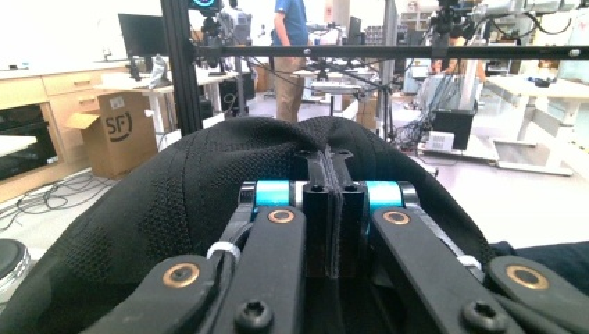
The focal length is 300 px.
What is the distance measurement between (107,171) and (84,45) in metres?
1.204

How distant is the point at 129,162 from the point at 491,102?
12.641 feet

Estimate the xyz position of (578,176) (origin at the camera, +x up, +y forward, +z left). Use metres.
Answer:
(-0.070, 2.338, -2.216)

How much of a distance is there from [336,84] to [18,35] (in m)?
2.410

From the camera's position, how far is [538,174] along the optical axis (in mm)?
2366

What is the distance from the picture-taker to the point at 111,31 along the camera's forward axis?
282.4 centimetres

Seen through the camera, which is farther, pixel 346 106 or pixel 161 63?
pixel 346 106

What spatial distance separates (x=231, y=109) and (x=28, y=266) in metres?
2.761

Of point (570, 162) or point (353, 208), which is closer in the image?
point (353, 208)

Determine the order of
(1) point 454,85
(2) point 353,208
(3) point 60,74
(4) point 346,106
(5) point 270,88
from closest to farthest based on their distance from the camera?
(2) point 353,208 < (3) point 60,74 < (1) point 454,85 < (4) point 346,106 < (5) point 270,88

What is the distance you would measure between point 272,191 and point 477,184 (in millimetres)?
2530

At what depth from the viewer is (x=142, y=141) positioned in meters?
2.446

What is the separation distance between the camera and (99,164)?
7.651 feet

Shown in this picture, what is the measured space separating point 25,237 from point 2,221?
29.9 centimetres

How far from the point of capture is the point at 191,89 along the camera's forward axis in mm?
1310

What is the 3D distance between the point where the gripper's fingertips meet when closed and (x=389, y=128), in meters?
1.933

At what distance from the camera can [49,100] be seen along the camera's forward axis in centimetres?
218.4

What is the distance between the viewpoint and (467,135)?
2587mm

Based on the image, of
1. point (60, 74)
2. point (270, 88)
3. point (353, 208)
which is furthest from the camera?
point (270, 88)

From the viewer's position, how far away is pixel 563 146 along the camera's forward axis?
7.790ft

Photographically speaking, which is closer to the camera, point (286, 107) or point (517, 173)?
point (517, 173)

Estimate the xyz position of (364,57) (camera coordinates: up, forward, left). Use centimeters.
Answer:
(37.2, 102.4, -23.8)

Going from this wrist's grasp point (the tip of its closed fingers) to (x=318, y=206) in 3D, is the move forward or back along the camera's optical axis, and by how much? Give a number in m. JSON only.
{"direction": "back", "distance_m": 0.026}

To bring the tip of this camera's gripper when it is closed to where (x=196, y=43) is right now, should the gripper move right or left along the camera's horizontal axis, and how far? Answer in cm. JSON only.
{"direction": "left", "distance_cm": 41.6}

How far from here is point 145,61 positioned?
234.7cm

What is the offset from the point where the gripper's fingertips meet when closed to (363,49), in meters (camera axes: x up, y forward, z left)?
(0.402, 0.897, -0.221)

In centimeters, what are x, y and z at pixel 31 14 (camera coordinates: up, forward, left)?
(115.8, 228.2, 200.4)
